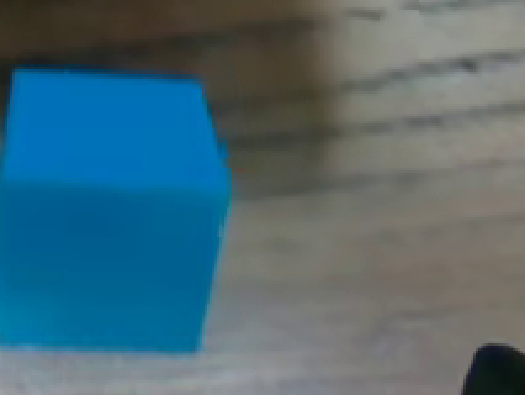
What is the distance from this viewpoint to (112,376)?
5.54 inches

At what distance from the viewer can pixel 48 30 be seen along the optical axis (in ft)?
0.333

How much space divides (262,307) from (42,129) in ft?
0.187

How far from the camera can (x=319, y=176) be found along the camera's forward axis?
124mm

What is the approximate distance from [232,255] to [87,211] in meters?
0.045

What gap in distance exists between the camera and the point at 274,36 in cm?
10.9

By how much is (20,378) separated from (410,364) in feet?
0.221

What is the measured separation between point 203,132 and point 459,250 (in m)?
0.055

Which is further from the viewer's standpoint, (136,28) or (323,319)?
(323,319)

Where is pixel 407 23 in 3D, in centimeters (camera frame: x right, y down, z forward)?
(1.9, -2.3, 11.3)

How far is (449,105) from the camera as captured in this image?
0.121 meters

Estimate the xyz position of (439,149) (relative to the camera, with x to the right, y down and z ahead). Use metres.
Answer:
(0.025, -0.007, 0.126)

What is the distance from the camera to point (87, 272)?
3.63 inches

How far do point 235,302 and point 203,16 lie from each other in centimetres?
5.1

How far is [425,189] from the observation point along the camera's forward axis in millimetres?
129

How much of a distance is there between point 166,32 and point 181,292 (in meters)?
0.034

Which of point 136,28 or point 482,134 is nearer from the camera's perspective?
point 136,28

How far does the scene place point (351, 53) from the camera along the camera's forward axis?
4.46 inches

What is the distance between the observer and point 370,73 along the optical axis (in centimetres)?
11.6

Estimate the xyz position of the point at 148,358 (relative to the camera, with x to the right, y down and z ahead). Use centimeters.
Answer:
(-1.9, 2.8, 14.0)
